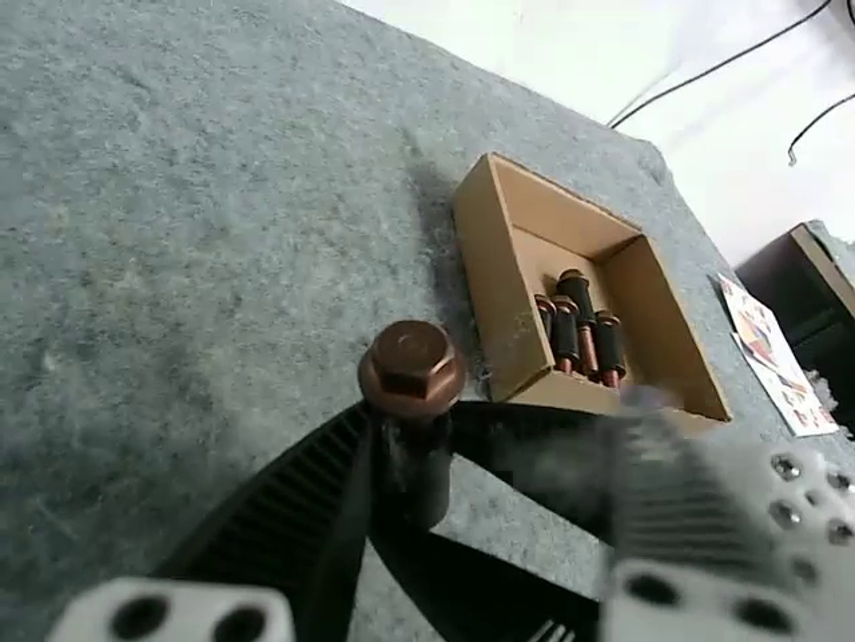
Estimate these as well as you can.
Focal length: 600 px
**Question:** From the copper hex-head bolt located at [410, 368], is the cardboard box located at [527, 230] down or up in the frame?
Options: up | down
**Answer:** up

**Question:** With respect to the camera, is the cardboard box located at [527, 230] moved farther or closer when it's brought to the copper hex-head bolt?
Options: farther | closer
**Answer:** closer

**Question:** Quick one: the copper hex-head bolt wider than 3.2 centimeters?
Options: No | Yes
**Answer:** No

